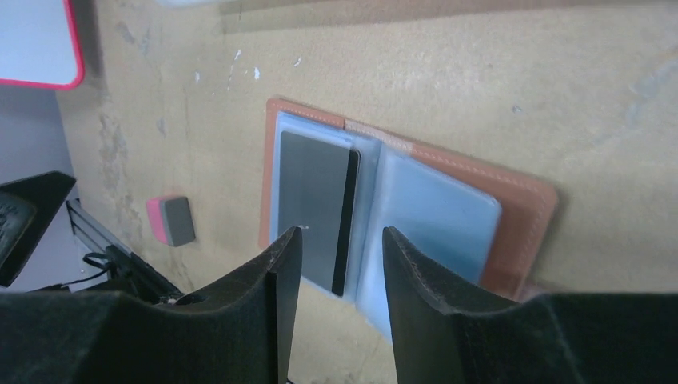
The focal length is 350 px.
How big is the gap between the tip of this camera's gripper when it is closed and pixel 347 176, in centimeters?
3.4

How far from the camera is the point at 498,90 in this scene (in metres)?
0.130

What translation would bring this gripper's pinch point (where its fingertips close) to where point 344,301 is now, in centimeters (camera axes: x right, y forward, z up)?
(0.1, 5.8, -4.7)

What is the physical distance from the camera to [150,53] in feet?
0.967

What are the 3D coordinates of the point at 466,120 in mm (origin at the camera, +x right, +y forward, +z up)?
(49, 140, 31)

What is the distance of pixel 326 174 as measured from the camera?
0.594 ft

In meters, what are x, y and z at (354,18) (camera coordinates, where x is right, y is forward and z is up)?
(0.004, 0.161, 0.084)

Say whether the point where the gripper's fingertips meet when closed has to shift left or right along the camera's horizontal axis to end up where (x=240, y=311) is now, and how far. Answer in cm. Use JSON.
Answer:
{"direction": "left", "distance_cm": 1.7}

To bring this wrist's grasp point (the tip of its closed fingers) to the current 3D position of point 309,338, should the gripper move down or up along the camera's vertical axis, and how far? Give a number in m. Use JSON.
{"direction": "down", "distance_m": 0.085}

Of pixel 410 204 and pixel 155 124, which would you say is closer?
pixel 410 204

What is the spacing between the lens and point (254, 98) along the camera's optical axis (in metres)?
0.221

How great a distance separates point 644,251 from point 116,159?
479 mm

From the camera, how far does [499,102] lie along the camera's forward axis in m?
0.131

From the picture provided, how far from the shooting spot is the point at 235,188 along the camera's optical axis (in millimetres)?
260

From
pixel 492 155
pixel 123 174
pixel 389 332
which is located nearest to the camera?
pixel 492 155

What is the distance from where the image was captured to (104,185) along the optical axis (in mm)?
464

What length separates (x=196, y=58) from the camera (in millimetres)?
252

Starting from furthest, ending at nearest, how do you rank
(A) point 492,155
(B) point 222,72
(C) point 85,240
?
(C) point 85,240 → (B) point 222,72 → (A) point 492,155

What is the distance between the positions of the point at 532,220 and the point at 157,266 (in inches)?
16.01

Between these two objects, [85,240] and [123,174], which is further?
[85,240]

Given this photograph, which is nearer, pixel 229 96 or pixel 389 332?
pixel 389 332

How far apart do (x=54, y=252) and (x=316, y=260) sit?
648mm

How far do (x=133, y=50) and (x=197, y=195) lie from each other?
0.149 meters

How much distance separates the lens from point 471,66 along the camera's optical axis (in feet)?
0.439

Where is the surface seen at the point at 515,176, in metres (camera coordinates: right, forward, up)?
(0.065, 0.133, 0.008)

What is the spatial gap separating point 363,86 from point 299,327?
0.573 ft

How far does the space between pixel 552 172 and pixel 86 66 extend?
1.596ft
